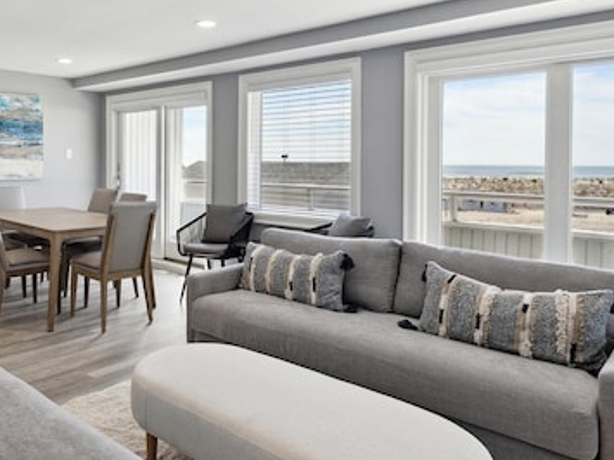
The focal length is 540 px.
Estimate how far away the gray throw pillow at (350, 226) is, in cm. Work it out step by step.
Edges: (327, 229), (374, 229)
Real span: about 35.3 cm
Apparent span = 374 - 327 = 47 px
Distance from the camera = focal length * real span / apparent span = 540 * 35.3 / 47 = 405.6 cm
